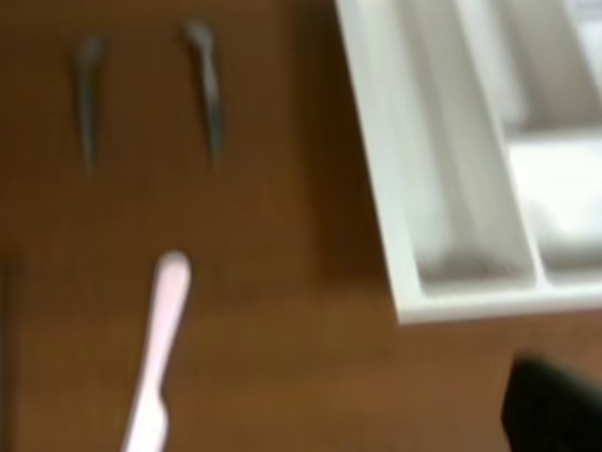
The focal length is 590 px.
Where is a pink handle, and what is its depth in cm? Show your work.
Location: (170, 281)
Endpoints: (155, 391), (176, 252)
Size in the image = √((176 - 155)² + (391 - 252)²) = 141 px
True size ≈ 9.7 cm
Depth = focal length · true size / size in the image = 590 · 9.7 / 141 = 40.6 cm
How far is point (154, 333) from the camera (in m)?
0.407
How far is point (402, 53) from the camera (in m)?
0.499
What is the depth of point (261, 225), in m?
0.438
